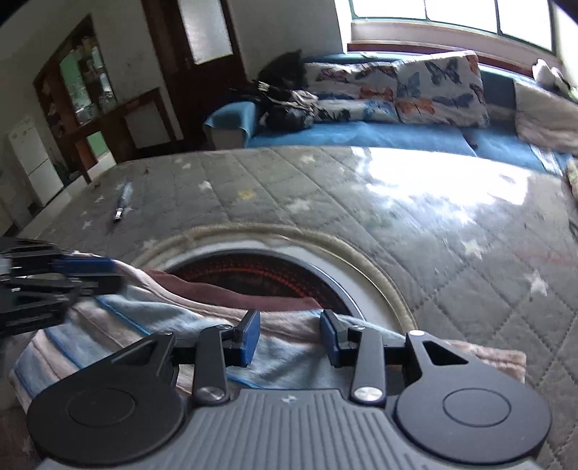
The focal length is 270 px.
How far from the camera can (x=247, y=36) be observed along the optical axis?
4.970ft

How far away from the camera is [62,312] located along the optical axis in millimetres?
129

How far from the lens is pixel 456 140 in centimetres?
105.1

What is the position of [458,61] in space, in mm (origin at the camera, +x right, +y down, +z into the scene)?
(993, -1102, 1032)

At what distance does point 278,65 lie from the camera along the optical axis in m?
1.464

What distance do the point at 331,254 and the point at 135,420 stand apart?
20.3 cm

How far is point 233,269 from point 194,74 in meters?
2.617

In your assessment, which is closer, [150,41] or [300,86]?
[300,86]

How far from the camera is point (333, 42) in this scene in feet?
4.586

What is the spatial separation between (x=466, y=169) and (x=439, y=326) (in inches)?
9.60

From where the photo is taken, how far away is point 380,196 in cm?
27.5

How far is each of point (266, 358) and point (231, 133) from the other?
127.7 centimetres

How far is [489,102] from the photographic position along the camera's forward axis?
1120mm

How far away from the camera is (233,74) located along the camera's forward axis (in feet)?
6.202

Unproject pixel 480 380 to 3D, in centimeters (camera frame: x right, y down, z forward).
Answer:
(5.1, 3.5, 5.2)

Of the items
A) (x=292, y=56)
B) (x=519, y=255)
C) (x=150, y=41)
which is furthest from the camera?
(x=150, y=41)

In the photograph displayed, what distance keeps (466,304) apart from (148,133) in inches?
122.11

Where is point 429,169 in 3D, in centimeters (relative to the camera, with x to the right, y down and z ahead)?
(18.0, -10.4, 29.9)

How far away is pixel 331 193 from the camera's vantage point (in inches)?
11.55

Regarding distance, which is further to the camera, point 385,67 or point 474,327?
point 385,67

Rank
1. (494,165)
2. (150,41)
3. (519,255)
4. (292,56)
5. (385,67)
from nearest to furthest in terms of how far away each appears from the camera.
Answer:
(519,255) → (494,165) → (385,67) → (292,56) → (150,41)

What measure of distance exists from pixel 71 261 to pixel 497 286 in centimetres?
34.7

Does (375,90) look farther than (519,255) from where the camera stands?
Yes
